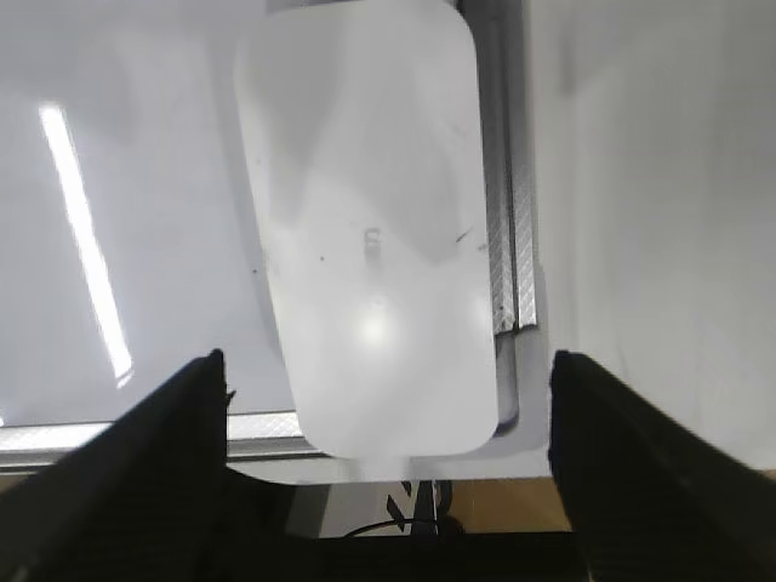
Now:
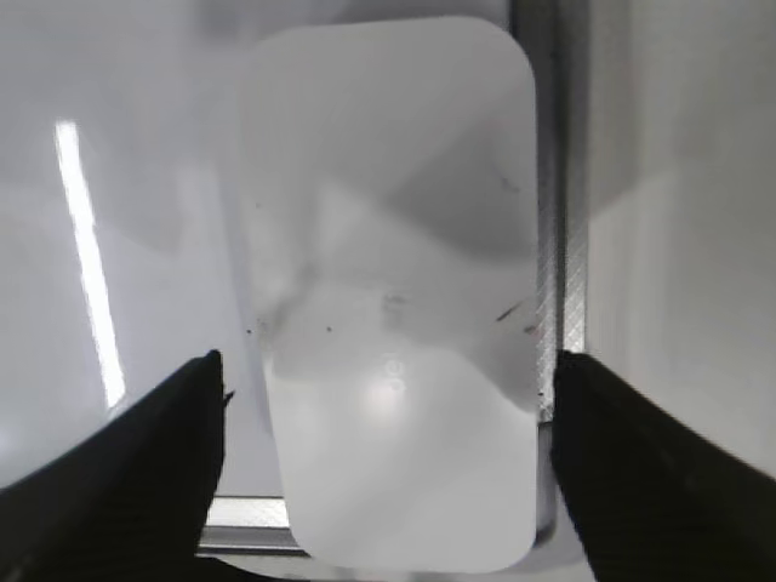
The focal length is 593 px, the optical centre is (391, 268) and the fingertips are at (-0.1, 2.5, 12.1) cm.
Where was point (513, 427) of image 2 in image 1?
[475, 336]
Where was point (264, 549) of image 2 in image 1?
[281, 455]
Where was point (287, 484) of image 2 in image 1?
[299, 398]
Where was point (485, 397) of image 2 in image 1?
[452, 309]
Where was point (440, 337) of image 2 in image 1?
[412, 262]
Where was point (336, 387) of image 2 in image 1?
[333, 313]
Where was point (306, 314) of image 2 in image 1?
[302, 252]
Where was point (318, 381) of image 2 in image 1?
[317, 308]
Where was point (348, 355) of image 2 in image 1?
[340, 285]
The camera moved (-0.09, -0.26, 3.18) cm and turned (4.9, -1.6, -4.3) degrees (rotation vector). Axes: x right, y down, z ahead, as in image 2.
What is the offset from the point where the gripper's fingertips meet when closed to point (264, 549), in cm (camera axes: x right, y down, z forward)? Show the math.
Match in image 1: (281, 455)
Lens distortion: small
With the camera's turn undone = (281, 455) rotated by (-4.9, 1.6, 4.3) degrees = (279, 503)
Disparity in y = 503 - 549 = -46 px
Pixels from centre = 503 - 268 = 235 px
Depth = (focal length * move down - pixels from centre * move ahead) / disparity = (593 * (-0.26) - 235 * 3.18) / (-46) = (-154.18 - 747.3) / (-46) = -901.48 / (-46) = 19.6 cm
Right of the camera = (x - centre x) * depth / focal length = (264 - 391) * 19.6 / 593 = -4.2 cm
Down from the camera = (y - centre y) * depth / focal length = (549 - 268) * 19.6 / 593 = 9.3 cm
Offset = (right, down, depth) - fingertips = (-4.2, 9.3, 19.6) - (-0.1, 2.5, 12.1) = (-4.1, 6.8, 7.5) cm
Between the fingers? no
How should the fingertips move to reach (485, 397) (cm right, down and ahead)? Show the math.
Match in image 1: (452, 309)
Lens distortion: small
With the camera's turn undone = (452, 309) rotated by (-4.9, 1.6, 4.3) degrees = (464, 366)
Disparity in y = 366 - 397 = -31 px
Pixels from centre = 366 - 268 = 98 px
Depth = (focal length * move down - pixels from centre * move ahead) / disparity = (593 * (-0.26) - 98 * 3.18) / (-31) = (-154.18 - 311.64) / (-31) = -465.82 / (-31) = 15.0 cm
Right of the camera = (x - centre x) * depth / focal length = (485 - 391) * 15.0 / 593 = 2.4 cm
Down from the camera = (y - centre y) * depth / focal length = (397 - 268) * 15.0 / 593 = 3.3 cm
Offset = (right, down, depth) - fingertips = (2.4, 3.3, 15.0) - (-0.1, 2.5, 12.1) = (2.5, 0.8, 2.9) cm
Between the fingers? no
